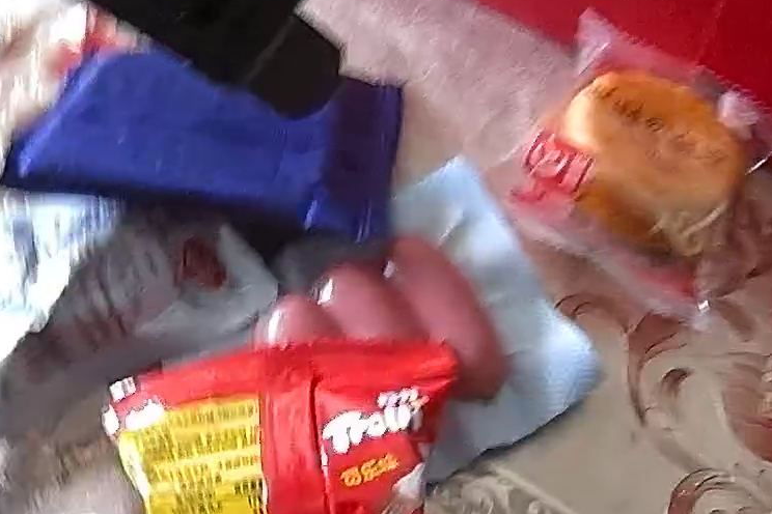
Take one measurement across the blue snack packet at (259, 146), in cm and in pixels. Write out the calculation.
Real size ~ 9.2 cm
Opposite edges: (43, 114), (392, 166)
Size in pixels = sqrt((392 - 43)**2 + (166 - 114)**2) = 353 px
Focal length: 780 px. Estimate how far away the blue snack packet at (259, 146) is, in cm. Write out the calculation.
Distance from the camera = focal length * real size / size in pixels = 780 * 9.2 / 353 = 20.3 cm
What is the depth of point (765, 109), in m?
0.18
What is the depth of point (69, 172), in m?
0.18
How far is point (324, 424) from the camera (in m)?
0.14
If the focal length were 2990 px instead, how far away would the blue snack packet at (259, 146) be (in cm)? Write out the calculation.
Distance from the camera = focal length * real size / size in pixels = 2990 * 9.2 / 353 = 77.9 cm
